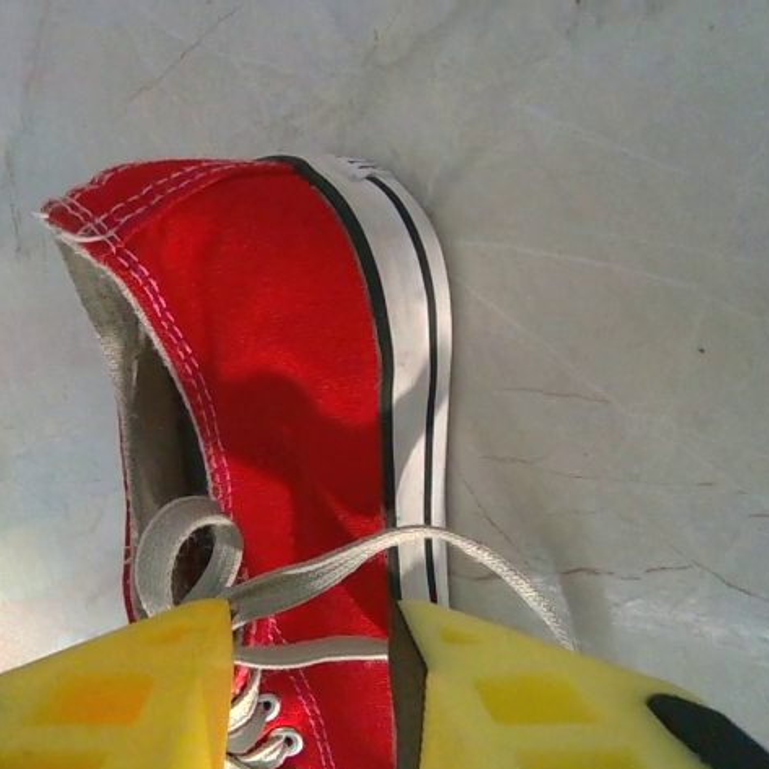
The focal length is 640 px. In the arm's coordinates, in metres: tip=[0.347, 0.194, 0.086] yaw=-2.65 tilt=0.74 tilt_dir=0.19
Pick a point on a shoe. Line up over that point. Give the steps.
Shoe: pixel (267, 296)
Going straight down, the gripper lands at: (523, 480)
Gap right in the picture ~ -0.034 m
Gap up in the picture ~ 0.044 m
Picture right, in the arm's axes = (cos(yaw), sin(yaw)) = (cos(-2.65), sin(-2.65)) = (-0.882, -0.472)
Picture up, in the arm's axes = (-sin(yaw), cos(yaw)) = (0.472, -0.882)
Move = gap right * picture right + gap up * picture up = -0.034 * (-0.882, -0.472) + 0.044 * (0.472, -0.882) = (0.051, -0.023) m
New position = tip + move = (0.347, 0.194) + (0.051, -0.023) = (0.398, 0.171) m
Length of the move = sqrt(0.051**2 + (-0.023)**2) = 0.056 m
Lined up before the move (within 0.02 m)? 0.056 >= 0.02, so no
